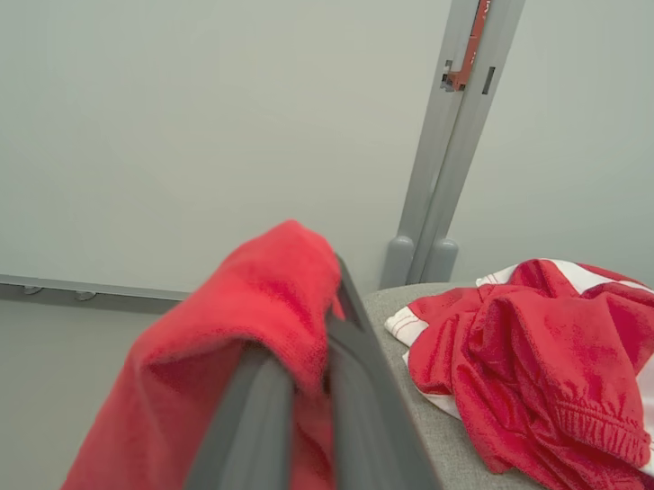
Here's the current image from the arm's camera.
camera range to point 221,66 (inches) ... 21.8
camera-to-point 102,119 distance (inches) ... 23.1
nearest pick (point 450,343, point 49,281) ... point 450,343
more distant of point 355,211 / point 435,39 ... point 355,211
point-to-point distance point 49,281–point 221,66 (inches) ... 19.8
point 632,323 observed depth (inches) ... 11.1
